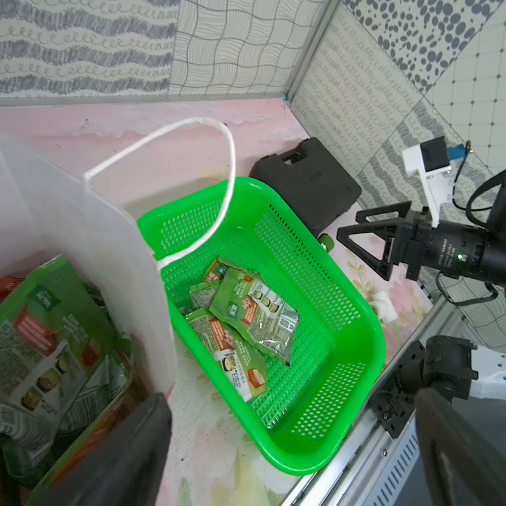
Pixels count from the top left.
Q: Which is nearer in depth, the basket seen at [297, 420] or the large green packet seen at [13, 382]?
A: The large green packet.
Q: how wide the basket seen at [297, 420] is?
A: Roughly 35.3 cm.
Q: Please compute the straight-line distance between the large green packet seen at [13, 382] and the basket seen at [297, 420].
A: Roughly 33.3 cm.
